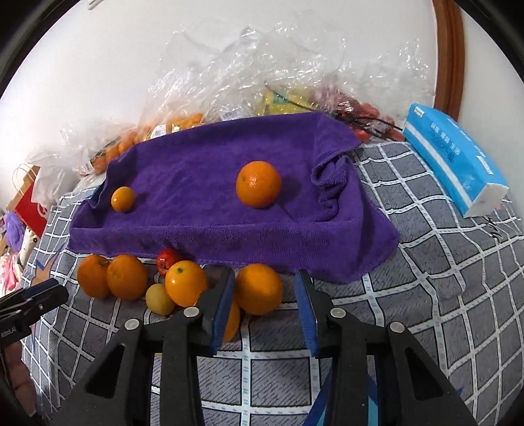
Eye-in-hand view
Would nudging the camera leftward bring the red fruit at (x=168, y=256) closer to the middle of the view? Yes.
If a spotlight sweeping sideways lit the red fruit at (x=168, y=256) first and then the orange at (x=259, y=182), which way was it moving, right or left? Right.
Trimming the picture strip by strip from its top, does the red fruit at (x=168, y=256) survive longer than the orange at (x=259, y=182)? Yes.
